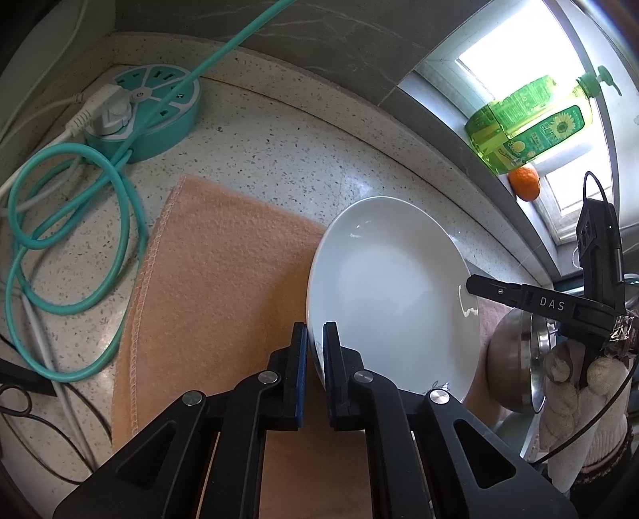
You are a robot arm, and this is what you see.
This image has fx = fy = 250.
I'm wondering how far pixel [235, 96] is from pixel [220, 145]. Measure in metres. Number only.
0.078

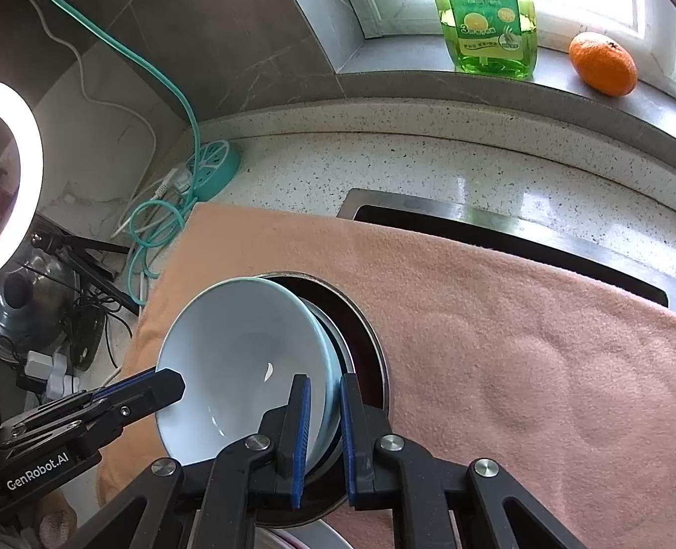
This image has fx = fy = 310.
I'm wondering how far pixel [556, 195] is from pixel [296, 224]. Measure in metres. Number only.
0.263

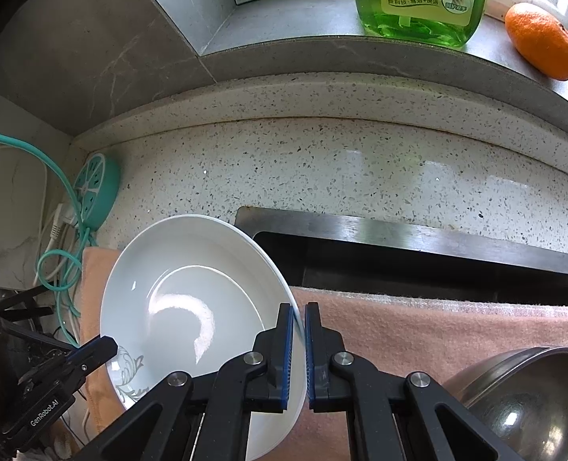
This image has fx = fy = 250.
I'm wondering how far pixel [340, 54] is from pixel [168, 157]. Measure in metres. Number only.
0.216

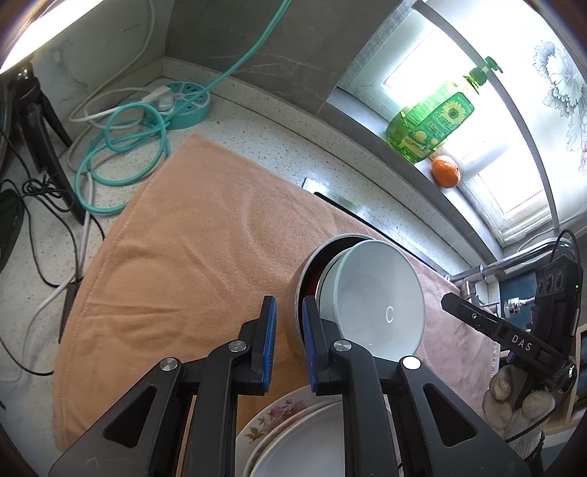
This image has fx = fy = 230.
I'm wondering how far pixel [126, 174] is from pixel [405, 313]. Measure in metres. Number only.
0.356

